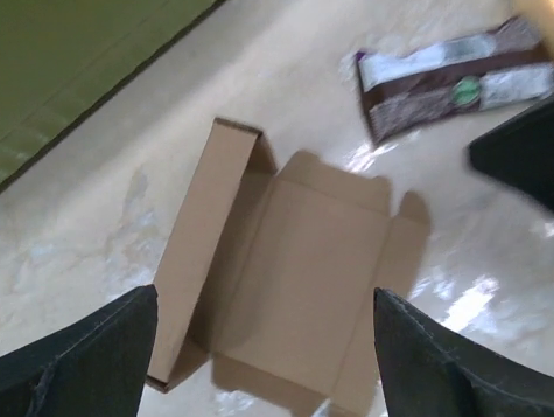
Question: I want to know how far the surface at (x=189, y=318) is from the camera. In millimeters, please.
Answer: 215 millimeters

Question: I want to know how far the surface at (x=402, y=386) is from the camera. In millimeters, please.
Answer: 109 millimeters

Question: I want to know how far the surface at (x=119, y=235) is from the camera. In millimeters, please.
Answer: 309 millimeters

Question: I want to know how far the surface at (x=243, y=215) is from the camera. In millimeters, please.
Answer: 301 millimeters

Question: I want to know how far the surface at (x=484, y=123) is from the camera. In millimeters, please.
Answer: 293 millimeters

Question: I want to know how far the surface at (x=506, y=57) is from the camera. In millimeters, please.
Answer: 275 millimeters

